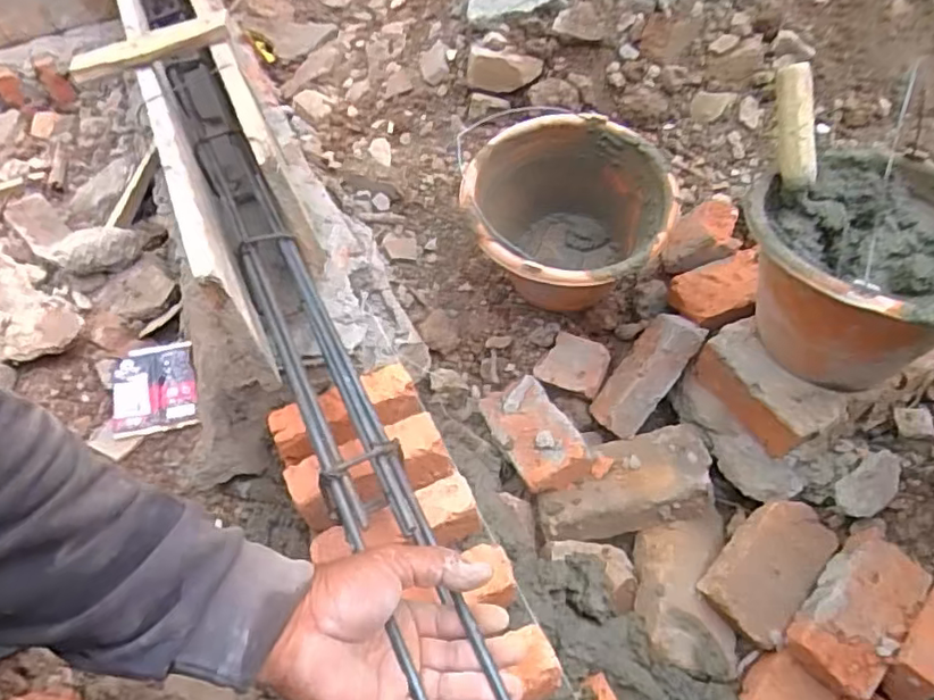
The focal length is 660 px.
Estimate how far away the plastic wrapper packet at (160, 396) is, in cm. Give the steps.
Edge pixels: (155, 345), (155, 433)
True span ≈ 10.4 cm
Apparent span = 433 - 345 = 88 px
Distance = focal length × true span / apparent span = 660 × 10.4 / 88 = 78.0 cm
